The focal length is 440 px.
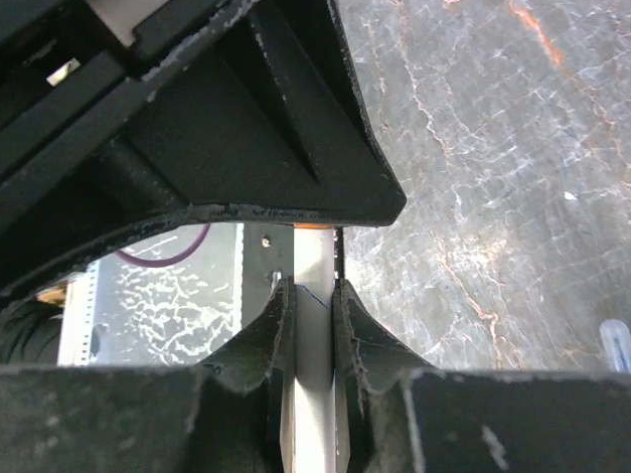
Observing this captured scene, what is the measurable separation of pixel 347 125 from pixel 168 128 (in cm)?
5.3

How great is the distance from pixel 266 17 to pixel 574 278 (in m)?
0.209

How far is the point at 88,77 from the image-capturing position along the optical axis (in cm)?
6.7

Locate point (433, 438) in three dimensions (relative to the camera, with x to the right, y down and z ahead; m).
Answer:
(0.009, 0.015, 0.032)

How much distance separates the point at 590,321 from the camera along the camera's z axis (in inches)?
8.66

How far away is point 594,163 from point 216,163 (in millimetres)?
221

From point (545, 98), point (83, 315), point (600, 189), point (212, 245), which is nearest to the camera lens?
point (600, 189)

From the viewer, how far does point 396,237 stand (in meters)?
0.309

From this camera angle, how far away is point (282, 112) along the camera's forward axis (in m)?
0.104

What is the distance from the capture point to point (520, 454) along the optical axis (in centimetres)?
3.0

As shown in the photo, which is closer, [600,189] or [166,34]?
[166,34]

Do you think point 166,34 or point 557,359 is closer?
point 166,34

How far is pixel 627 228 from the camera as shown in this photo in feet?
0.707

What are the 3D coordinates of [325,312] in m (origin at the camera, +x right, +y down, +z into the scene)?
(0.003, 0.022, 0.127)

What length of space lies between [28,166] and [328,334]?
3.41 inches

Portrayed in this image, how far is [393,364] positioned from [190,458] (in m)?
0.048

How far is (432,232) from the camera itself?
0.291m

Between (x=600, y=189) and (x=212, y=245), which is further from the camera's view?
(x=212, y=245)

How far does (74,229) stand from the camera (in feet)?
0.244

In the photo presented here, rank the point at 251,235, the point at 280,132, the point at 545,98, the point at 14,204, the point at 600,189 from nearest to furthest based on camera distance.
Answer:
the point at 14,204 < the point at 280,132 < the point at 600,189 < the point at 545,98 < the point at 251,235

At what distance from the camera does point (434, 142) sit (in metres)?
0.301

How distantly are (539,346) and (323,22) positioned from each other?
209 mm

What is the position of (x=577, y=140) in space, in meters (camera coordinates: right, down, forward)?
(0.146, -0.054, 0.239)
